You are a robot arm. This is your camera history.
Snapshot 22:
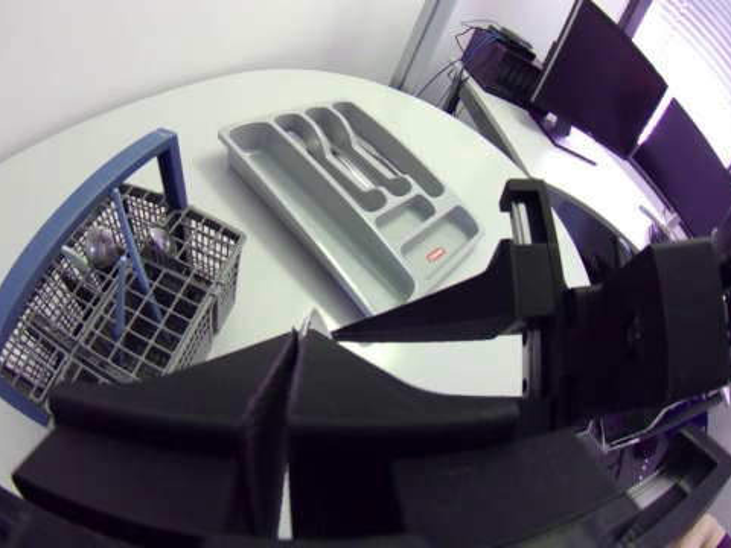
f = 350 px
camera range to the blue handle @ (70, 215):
13 centimetres
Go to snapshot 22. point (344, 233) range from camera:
47 centimetres
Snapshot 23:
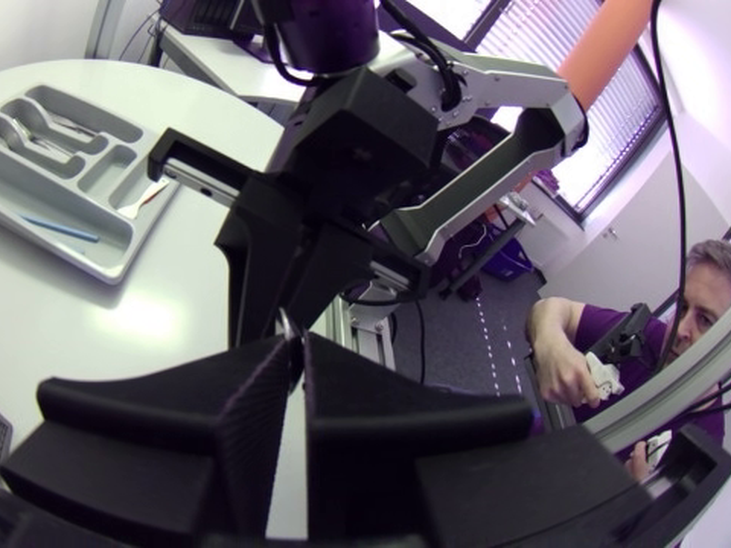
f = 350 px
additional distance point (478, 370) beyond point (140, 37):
95 centimetres
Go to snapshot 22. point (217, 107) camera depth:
55 centimetres
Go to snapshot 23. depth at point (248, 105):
77 centimetres
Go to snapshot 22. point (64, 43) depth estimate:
29 centimetres
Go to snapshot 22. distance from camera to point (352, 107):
59 centimetres
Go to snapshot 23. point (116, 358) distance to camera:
27 centimetres
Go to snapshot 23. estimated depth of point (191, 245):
42 centimetres
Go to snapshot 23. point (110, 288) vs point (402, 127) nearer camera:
point (402, 127)
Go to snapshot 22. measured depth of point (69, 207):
13 centimetres
